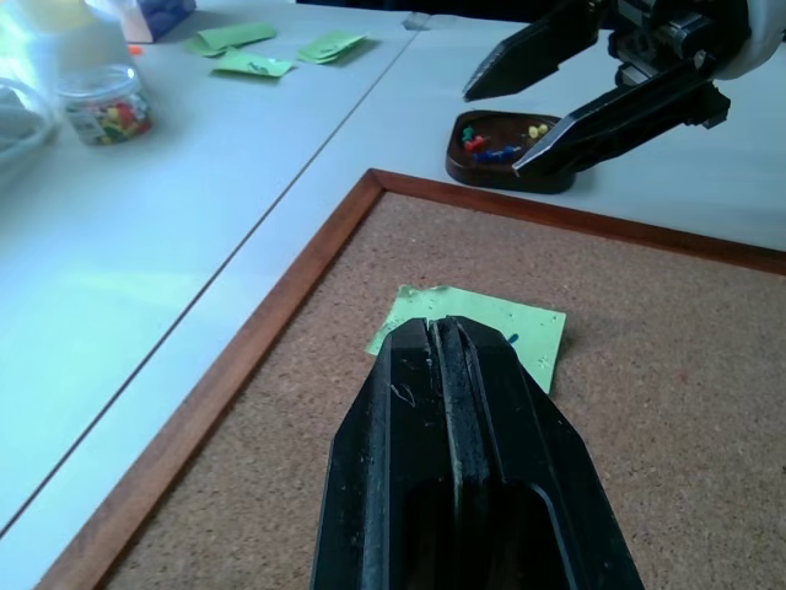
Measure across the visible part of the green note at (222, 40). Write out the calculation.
Actual size ≈ 9.8 cm
Edge pixels: (186, 47), (275, 32)
Size in pixels = √((275 - 186)² + (47 - 32)²) = 90 px
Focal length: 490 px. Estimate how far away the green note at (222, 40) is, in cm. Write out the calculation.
Depth = focal length · actual size / size in pixels = 490 · 9.8 / 90 = 53.4 cm
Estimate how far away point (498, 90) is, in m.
0.260
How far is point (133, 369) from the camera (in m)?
0.229
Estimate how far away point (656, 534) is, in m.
0.161
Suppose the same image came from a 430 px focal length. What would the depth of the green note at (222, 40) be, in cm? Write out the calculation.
Depth = focal length · actual size / size in pixels = 430 · 9.8 / 90 = 46.8 cm
